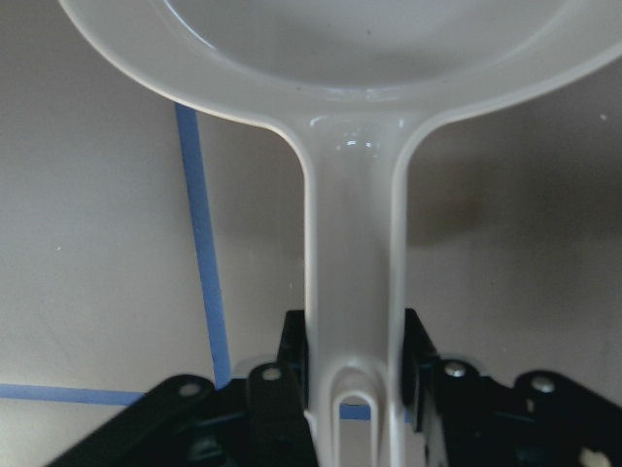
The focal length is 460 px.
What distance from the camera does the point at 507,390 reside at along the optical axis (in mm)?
109

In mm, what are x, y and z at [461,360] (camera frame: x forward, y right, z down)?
(113, 35, 32)

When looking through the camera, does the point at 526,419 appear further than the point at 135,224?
No

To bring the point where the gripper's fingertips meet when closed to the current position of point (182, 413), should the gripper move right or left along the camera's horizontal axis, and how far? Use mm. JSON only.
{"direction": "left", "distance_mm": 40}

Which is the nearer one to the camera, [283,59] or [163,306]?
[283,59]

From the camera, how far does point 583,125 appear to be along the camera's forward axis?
0.185m

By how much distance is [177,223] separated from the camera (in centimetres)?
22.4

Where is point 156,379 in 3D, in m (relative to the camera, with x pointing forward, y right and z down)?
(0.253, -0.090, 0.083)

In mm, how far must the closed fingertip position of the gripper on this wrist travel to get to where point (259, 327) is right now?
87

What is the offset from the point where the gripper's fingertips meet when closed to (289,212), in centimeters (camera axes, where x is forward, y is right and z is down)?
(5.5, -2.5, -4.8)

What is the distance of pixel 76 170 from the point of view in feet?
0.734

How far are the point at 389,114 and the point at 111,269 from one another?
0.168 m

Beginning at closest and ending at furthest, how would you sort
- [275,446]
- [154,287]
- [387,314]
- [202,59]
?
1. [275,446]
2. [387,314]
3. [202,59]
4. [154,287]

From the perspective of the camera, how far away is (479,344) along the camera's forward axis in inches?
8.62

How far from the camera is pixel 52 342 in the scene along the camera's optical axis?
0.842ft

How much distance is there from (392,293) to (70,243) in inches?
6.94

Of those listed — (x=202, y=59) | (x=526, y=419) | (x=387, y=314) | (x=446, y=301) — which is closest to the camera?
(x=526, y=419)

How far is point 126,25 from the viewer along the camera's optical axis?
0.533 feet

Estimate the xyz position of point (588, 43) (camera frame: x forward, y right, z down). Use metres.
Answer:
(0.149, 0.088, -0.062)

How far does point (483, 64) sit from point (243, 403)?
152 millimetres

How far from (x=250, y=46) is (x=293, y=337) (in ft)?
0.390

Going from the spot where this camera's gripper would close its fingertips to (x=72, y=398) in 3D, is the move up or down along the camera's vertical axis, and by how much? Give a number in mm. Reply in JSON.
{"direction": "down", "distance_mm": 60}

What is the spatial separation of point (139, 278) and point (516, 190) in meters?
0.188

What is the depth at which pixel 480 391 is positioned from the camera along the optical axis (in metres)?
0.100

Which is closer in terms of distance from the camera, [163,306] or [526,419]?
[526,419]

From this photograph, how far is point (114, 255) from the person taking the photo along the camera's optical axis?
23.4 centimetres

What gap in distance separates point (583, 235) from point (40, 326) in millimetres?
282
